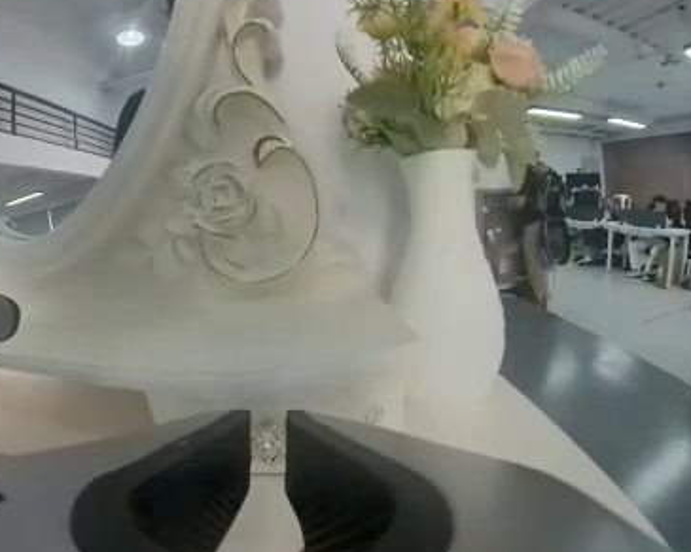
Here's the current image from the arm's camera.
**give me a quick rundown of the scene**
Two dark gripper fingers point at a cream-white piece of furniture with a carved rose and scrolls on its frame. A white vase of artificial-looking flowers stands to the right. Behind it there's an open room with desks, people and ceiling lights.

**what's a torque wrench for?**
tightening bolts to a set torque

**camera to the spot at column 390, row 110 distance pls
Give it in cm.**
15.1cm

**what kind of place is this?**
It looks like a large open indoor workspace, with desks and people in the background.

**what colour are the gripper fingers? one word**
Black

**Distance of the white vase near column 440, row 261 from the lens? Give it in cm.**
21.2cm

